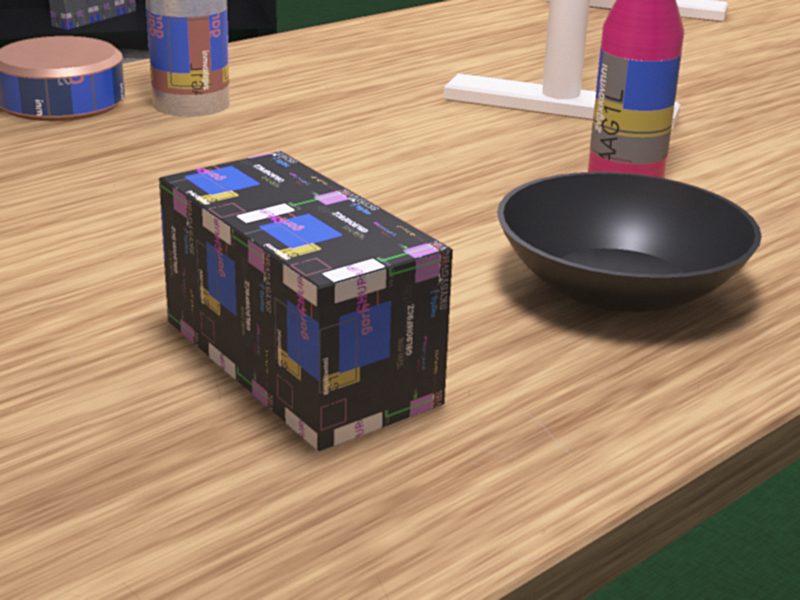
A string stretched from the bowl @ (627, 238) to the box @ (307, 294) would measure 25.0 centimetres.
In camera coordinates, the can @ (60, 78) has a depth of 79.3 centimetres.
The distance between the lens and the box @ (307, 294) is 45.6 centimetres.
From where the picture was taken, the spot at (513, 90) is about 85.8 centimetres away.
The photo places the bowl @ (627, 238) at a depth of 65.1 centimetres.
